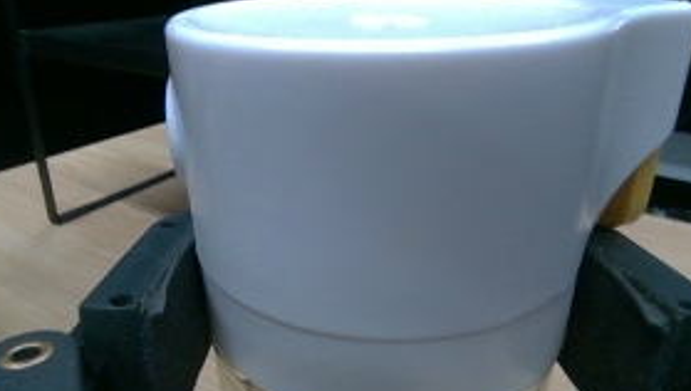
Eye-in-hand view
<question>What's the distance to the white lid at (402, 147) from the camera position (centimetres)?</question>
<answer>5.5 centimetres or so.</answer>
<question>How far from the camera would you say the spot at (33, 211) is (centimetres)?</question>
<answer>Looks like 50.4 centimetres.</answer>
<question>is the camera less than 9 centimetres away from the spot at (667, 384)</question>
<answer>Yes</answer>
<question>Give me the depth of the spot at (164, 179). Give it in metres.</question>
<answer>Depth: 0.583 metres.</answer>
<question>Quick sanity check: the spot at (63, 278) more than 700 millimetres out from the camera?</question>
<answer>No</answer>
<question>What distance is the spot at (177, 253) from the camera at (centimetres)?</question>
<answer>7.9 centimetres from the camera.</answer>
